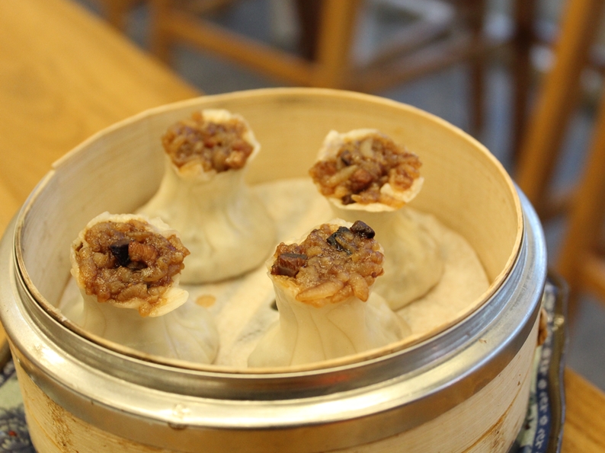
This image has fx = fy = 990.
Q: Determine whether the spot at pixel (200, 169) is positioned farther from the camera than the spot at pixel (392, 374). Return a boolean.
A: true
Q: Determine whether the spot at pixel (361, 372) is positioned farther from the camera than the siu mai dumpling at (381, 204). Return a boolean.
A: false
Q: Estimate how far the spot at pixel (361, 372) lies from the siu mai dumpling at (381, 204) in the physical scene. (Unit: centimetres) Reply in plain English.
A: Straight line: 7.4 centimeters.
Q: Estimate the real-world distance between the spot at pixel (233, 263) and the spot at pixel (200, 169). (Unit: centimetres) Reply in plain English.
A: Just about 3.4 centimeters.
Q: please estimate depth for the spot at pixel (233, 263)
(Unit: centimetres) Reply in plain English.
A: Maybe 32.3 centimeters.
